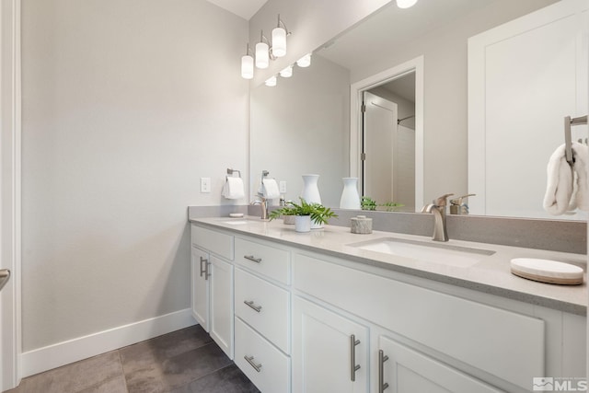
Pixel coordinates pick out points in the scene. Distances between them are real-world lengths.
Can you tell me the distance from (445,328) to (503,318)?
0.12 metres

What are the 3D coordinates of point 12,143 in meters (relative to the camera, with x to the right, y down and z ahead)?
(-1.43, -0.27, 1.32)

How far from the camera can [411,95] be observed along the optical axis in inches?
47.1

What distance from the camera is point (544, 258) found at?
75 cm

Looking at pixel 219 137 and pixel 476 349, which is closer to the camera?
pixel 476 349

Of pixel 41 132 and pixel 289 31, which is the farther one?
pixel 289 31

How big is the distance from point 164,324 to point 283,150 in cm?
153

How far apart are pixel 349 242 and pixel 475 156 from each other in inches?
23.5

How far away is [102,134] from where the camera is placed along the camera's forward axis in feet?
5.33

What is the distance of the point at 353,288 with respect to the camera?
2.54 ft

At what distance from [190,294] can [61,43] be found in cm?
177

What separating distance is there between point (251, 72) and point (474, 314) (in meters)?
2.12

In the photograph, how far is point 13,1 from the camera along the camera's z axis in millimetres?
1315

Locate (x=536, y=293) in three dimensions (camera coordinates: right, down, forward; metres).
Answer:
(0.44, 0.18, 0.48)

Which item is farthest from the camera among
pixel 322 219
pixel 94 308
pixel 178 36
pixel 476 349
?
pixel 178 36

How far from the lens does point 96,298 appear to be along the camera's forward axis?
1622 millimetres

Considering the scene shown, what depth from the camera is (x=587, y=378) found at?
0.39 metres

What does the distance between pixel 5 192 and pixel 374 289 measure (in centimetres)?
178

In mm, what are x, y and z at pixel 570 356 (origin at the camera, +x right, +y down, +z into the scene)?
(476, 276, 449)

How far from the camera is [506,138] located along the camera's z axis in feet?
3.07

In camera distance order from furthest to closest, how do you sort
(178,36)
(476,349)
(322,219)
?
1. (178,36)
2. (322,219)
3. (476,349)

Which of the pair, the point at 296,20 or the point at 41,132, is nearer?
the point at 41,132

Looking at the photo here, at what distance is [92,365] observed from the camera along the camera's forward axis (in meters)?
1.50
